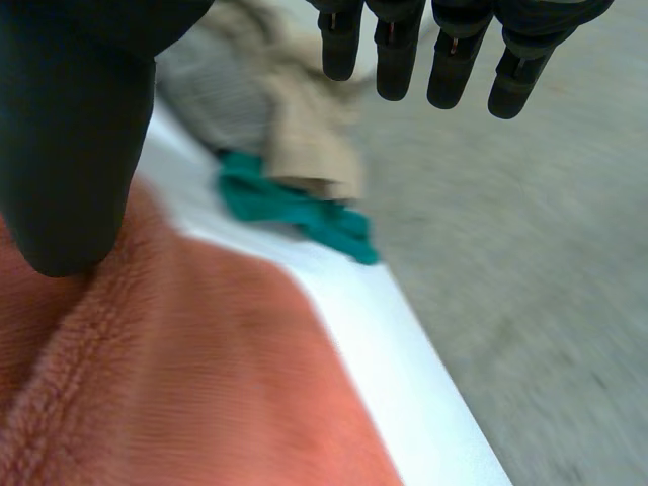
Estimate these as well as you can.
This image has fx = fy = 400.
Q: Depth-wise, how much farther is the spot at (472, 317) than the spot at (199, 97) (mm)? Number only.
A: 250
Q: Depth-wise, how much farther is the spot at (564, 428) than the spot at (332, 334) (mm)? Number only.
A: 140
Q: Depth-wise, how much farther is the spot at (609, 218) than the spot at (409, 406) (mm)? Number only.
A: 145
